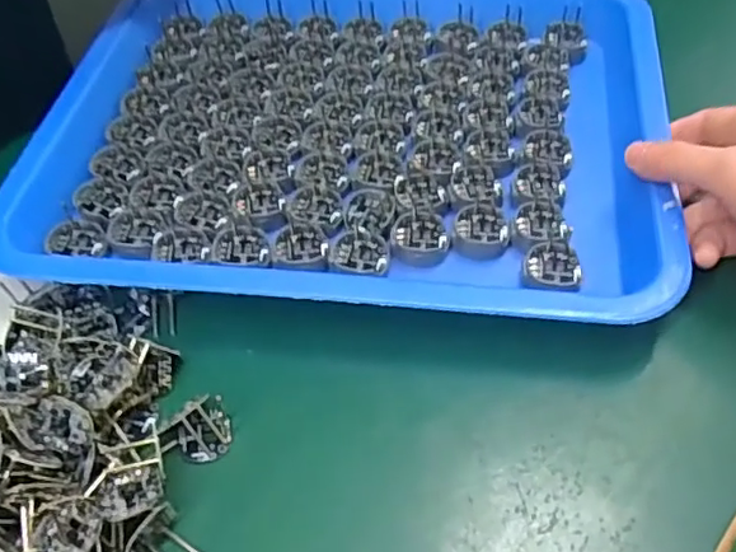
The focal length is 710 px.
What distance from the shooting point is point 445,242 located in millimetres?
351

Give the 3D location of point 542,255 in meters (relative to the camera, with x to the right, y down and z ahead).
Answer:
(0.084, -0.010, 0.339)

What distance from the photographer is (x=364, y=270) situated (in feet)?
1.127

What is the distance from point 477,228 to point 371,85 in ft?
0.418

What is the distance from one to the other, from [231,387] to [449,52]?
0.824ft

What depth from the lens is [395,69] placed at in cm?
43.9

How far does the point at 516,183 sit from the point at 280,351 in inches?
5.93

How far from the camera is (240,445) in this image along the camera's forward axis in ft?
0.989

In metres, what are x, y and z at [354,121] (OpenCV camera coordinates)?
(-0.008, -0.087, 0.411)

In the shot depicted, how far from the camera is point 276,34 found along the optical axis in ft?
1.543

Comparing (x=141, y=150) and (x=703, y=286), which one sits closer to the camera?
(x=703, y=286)

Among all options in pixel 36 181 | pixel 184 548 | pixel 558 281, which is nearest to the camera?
pixel 184 548

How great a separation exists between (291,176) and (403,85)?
0.094m

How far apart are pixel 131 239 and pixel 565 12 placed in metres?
0.292

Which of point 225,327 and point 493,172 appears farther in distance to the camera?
point 493,172

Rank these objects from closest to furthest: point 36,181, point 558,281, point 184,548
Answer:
point 184,548, point 558,281, point 36,181

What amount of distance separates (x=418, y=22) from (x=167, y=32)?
159mm

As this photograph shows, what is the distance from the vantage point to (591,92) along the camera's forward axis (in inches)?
16.80

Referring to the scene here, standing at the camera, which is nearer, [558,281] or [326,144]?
[558,281]

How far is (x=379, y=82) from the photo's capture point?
1.416ft

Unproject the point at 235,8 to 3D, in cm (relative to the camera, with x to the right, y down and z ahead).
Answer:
(-8.6, -17.5, 48.1)

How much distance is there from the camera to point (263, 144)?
0.405m

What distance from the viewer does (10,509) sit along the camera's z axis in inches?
10.73
